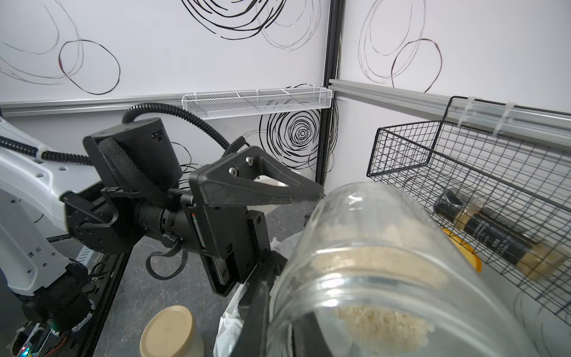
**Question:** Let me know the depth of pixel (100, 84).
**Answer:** The camera is 524 mm from pixel (100, 84).

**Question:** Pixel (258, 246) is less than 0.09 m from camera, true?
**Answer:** no

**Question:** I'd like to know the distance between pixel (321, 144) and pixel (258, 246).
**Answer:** Around 665 mm.

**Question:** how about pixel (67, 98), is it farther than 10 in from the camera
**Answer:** yes

